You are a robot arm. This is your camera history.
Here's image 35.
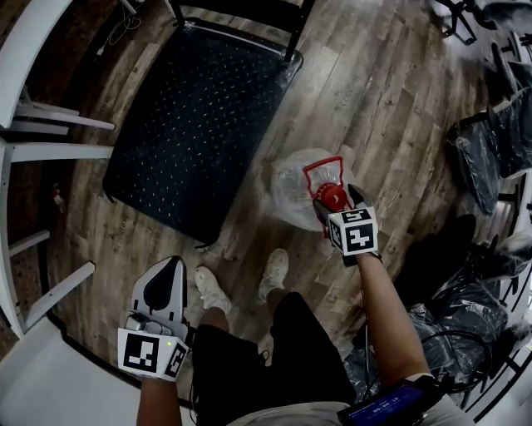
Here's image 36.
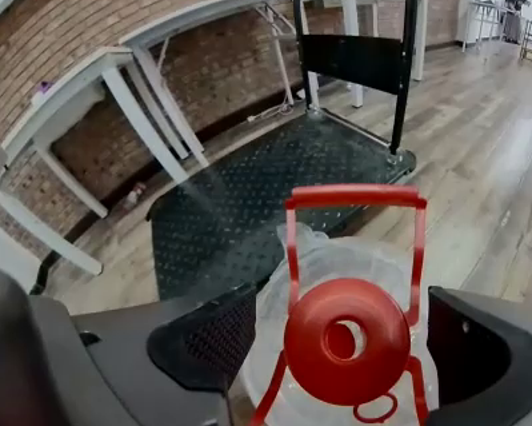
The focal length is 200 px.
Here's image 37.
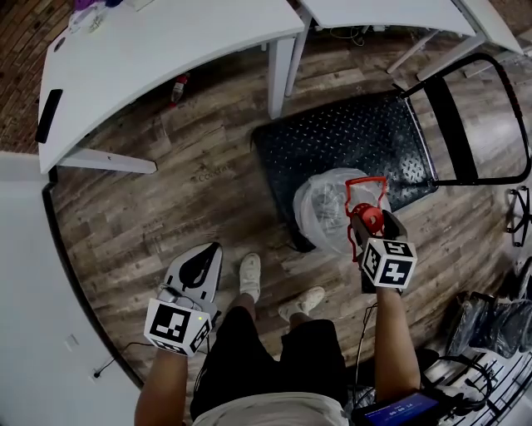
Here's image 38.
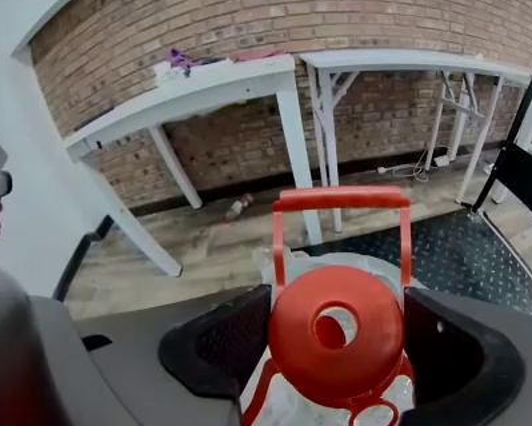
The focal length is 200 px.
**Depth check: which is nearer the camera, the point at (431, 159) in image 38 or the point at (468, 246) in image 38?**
the point at (468, 246) in image 38

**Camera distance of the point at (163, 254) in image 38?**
0.970m

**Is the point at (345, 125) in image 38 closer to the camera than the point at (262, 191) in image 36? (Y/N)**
N

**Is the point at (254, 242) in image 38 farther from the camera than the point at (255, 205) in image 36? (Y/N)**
Y

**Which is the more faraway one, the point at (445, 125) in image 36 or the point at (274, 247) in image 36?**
the point at (445, 125) in image 36

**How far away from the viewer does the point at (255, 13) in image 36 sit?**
0.980m

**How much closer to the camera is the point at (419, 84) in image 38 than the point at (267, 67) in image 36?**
0.478m

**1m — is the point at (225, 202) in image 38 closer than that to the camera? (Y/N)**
N

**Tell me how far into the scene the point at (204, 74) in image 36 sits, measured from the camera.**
1.152m

